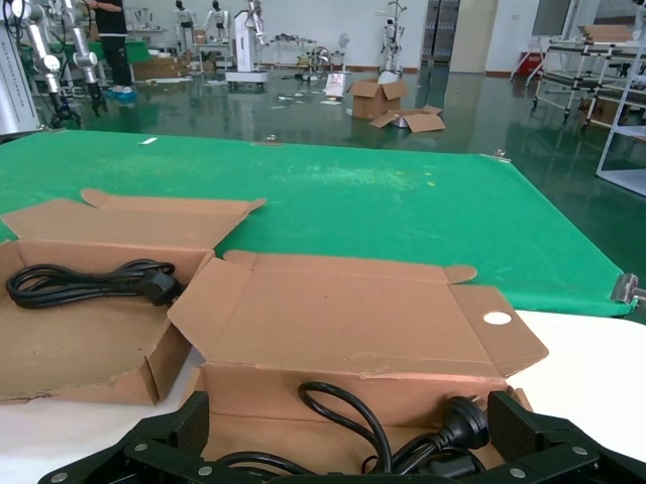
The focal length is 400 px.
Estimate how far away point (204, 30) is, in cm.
565.8
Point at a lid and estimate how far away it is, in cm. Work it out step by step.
Position in the image: (315, 313)
Edges: (174, 304), (525, 326)
Apparent span = √((525 - 174)² + (326 - 304)²) = 352 px
Real span ≈ 31.5 cm
Distance from the camera = focal length × real span / apparent span = 400 × 31.5 / 352 = 35.8 cm
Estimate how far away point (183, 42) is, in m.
5.676
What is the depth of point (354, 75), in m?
5.432
